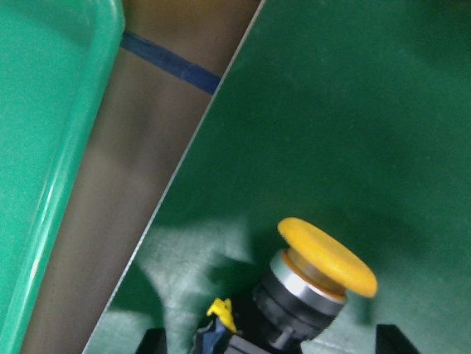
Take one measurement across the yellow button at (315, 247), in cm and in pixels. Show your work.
True size ≈ 4.0 cm
Edges: (281, 222), (375, 291)
Apparent size = √((375 - 281)² + (291 - 222)²) = 117 px
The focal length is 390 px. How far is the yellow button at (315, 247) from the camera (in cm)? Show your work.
Depth = focal length · true size / apparent size = 390 · 4.0 / 117 = 13.3 cm
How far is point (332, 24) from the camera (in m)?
0.134
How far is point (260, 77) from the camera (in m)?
0.137
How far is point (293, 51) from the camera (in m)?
0.136
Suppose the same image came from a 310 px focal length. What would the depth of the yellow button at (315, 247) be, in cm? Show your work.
Depth = focal length · true size / apparent size = 310 · 4.0 / 117 = 10.6 cm
